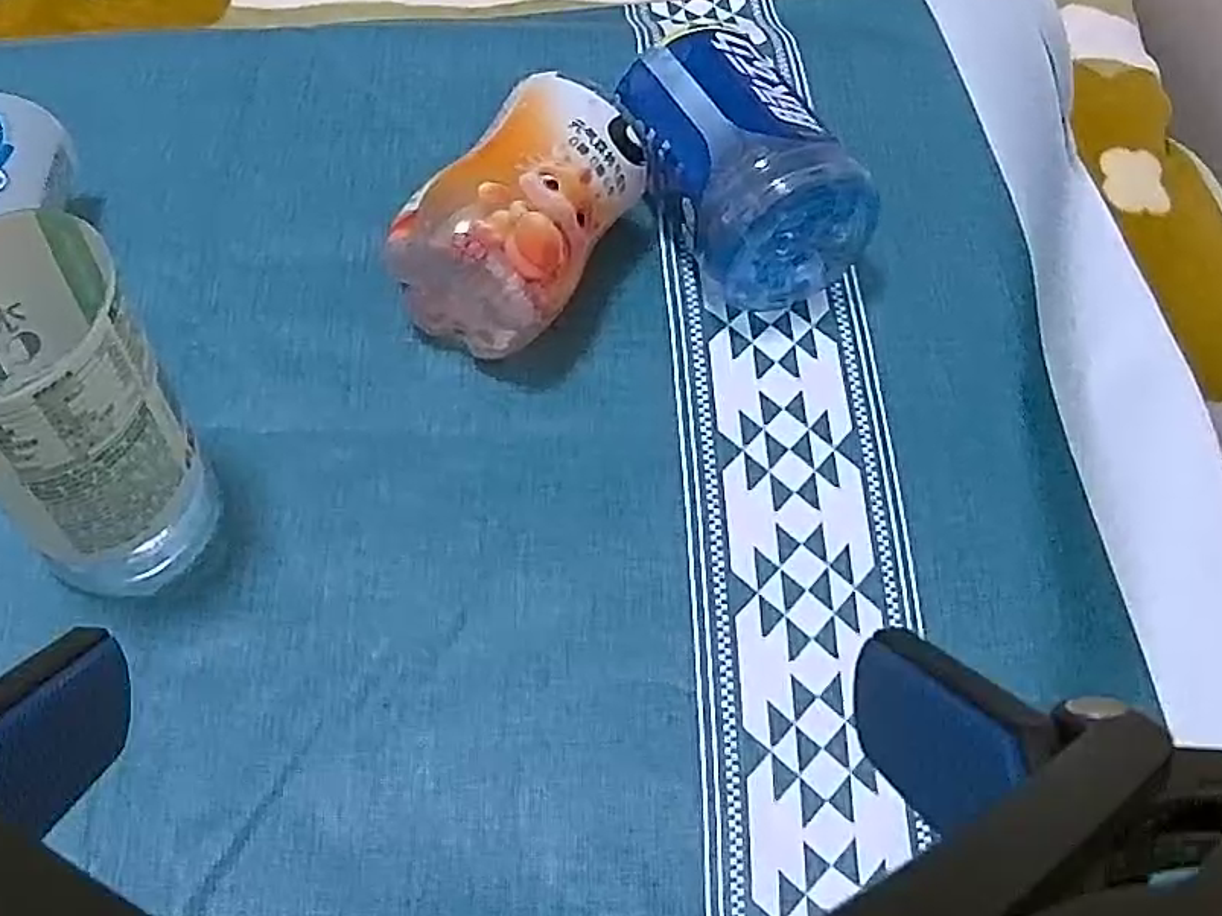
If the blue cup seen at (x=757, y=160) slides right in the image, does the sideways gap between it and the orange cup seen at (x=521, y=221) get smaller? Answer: no
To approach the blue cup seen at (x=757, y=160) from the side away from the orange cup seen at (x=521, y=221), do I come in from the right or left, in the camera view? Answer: right
